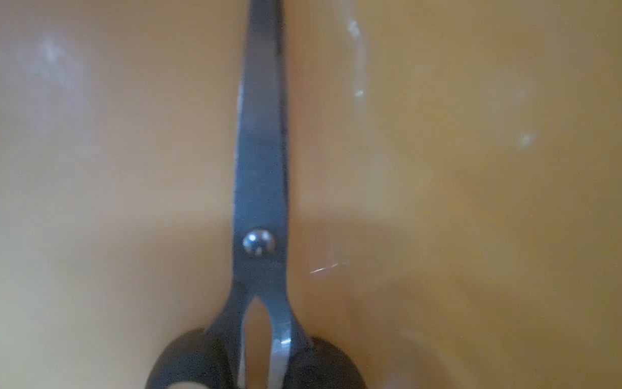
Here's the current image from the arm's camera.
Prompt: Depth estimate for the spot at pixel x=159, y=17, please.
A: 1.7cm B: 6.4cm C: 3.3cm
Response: B

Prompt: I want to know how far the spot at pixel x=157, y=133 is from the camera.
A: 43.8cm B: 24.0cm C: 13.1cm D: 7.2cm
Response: D

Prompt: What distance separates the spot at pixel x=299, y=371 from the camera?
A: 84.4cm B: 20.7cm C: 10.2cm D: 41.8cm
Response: C

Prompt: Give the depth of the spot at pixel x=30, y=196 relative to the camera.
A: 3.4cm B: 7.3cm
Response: B

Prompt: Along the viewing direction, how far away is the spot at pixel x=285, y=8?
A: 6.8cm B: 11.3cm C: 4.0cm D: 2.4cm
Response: A

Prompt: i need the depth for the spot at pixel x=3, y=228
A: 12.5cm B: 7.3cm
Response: B

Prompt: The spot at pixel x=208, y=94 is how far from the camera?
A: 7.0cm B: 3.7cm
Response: A

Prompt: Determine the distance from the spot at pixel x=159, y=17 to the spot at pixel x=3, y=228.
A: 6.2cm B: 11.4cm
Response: A

